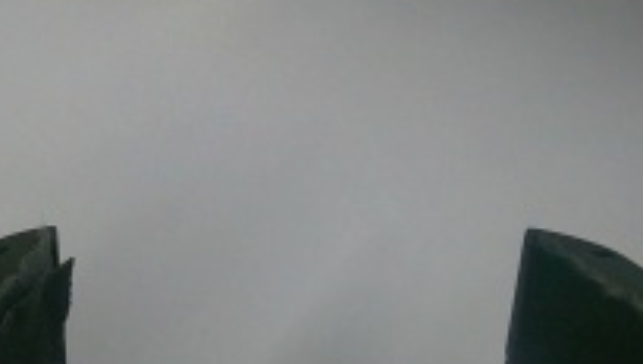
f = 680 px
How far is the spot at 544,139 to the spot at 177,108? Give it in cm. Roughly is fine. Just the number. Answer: 12
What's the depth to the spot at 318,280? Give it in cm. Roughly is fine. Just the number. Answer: 20
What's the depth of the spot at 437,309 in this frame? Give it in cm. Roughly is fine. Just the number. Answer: 20
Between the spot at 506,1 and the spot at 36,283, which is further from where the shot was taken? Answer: spot at 506,1
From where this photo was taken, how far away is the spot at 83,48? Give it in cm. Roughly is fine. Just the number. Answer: 24
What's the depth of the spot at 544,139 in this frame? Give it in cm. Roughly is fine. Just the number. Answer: 24
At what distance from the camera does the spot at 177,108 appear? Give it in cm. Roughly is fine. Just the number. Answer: 23
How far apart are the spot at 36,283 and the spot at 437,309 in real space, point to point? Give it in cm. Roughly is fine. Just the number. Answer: 14
